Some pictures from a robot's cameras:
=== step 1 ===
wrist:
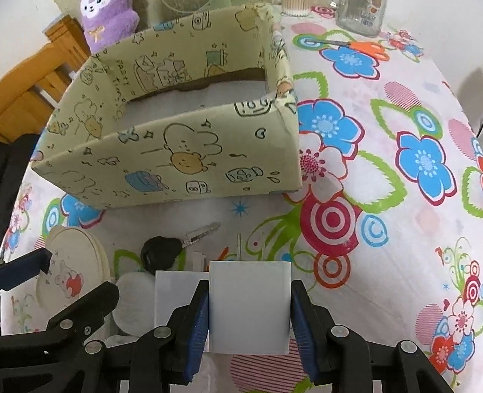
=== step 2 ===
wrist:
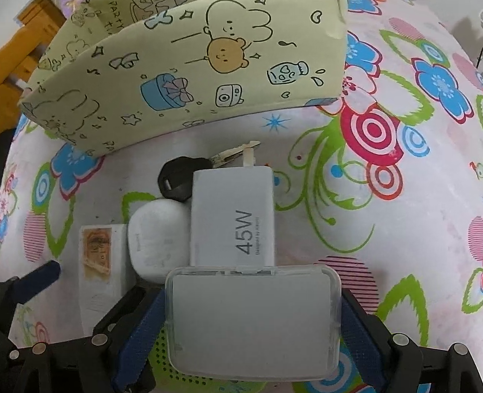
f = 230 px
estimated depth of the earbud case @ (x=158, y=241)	0.134 m.
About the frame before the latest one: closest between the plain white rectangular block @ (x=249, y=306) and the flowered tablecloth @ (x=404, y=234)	The plain white rectangular block.
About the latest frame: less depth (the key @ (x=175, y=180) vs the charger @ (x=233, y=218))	The charger.
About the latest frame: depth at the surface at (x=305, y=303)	0.093 m.
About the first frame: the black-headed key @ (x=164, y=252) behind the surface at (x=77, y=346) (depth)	0.115 m.
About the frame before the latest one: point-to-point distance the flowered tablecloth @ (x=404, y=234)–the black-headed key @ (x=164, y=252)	0.206 m.
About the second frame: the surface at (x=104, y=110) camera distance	0.124 m.
